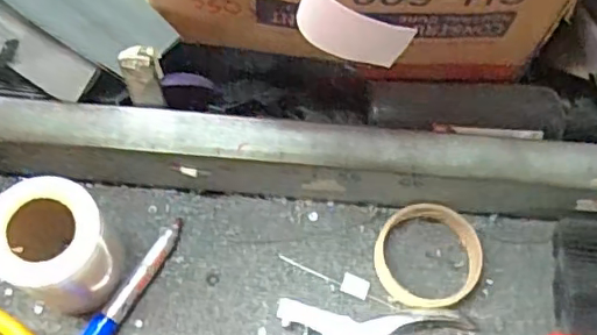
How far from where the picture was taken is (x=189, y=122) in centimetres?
50.9

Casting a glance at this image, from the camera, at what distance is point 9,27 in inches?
20.09

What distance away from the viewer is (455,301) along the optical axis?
53.8 centimetres

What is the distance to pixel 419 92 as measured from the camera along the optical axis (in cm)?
56.4

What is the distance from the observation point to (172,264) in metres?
0.55

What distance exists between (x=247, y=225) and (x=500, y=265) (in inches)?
8.58

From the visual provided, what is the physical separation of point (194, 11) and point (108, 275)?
0.22 meters

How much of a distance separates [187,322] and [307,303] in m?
0.10

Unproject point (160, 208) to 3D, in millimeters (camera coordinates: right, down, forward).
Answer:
(-119, 35, 569)

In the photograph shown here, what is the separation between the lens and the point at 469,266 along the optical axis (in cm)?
55.8

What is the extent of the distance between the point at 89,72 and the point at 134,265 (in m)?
0.16

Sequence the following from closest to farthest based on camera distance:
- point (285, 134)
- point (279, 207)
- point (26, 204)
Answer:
1. point (26, 204)
2. point (285, 134)
3. point (279, 207)

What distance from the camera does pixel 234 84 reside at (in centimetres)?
56.8

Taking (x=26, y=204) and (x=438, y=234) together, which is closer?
(x=26, y=204)

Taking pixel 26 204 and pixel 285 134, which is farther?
pixel 285 134

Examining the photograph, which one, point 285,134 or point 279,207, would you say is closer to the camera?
point 285,134

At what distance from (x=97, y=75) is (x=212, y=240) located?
0.16 m

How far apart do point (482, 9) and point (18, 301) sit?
42.6cm

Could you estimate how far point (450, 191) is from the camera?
1.886 ft

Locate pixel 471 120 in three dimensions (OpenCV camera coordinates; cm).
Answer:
(15.3, -4.1, 58.3)

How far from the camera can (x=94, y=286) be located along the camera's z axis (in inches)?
20.44

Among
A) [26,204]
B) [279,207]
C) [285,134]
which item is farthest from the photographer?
[279,207]

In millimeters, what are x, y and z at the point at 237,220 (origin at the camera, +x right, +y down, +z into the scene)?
(-52, 45, 568)
